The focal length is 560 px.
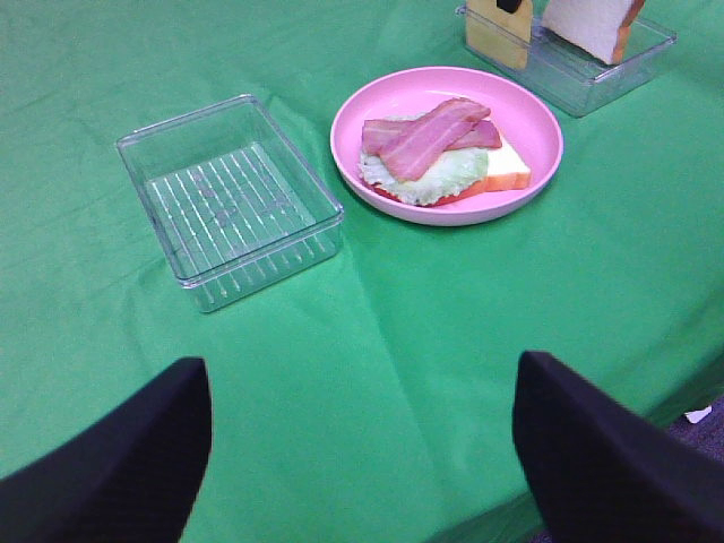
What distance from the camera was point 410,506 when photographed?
33.4cm

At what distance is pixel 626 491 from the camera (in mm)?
76

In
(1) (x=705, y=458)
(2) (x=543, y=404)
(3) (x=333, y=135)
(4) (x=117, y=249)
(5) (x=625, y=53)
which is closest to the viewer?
(1) (x=705, y=458)

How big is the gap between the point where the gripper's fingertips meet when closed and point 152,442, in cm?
4.5

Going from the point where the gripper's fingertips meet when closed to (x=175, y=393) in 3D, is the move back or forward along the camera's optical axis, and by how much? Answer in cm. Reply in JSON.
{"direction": "back", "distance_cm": 2.2}

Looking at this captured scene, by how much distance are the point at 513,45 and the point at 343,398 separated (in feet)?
1.374

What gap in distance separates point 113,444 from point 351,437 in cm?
29.7

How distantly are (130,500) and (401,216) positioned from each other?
398mm

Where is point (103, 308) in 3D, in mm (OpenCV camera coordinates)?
(-198, 47, 435)

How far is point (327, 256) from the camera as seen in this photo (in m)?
0.456

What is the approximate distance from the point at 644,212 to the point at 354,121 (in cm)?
27.4

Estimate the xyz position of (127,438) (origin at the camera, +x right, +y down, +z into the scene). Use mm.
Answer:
(-35, 29, 84)

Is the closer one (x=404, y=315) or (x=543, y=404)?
(x=543, y=404)

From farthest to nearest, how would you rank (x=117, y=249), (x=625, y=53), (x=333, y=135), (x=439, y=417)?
(x=625, y=53) > (x=333, y=135) > (x=117, y=249) > (x=439, y=417)

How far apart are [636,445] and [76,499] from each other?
0.247ft

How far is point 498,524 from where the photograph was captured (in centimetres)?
35.2

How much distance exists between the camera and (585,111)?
22.31 inches

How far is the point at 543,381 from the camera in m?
0.103

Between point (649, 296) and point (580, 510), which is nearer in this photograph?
point (580, 510)

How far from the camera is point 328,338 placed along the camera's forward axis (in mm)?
410

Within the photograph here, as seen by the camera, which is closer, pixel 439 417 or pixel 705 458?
pixel 705 458

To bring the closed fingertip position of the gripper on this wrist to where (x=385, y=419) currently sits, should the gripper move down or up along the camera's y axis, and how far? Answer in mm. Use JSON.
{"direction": "down", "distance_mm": 82}

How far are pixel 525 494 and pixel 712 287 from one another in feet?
0.733

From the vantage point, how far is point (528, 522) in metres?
0.368

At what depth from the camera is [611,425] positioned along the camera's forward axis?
0.283 feet

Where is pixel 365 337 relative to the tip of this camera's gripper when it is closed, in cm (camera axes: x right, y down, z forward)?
(0.5, 3.5, 28.9)

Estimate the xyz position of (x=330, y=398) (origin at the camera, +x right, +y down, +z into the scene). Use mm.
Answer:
(-20, 103, 380)
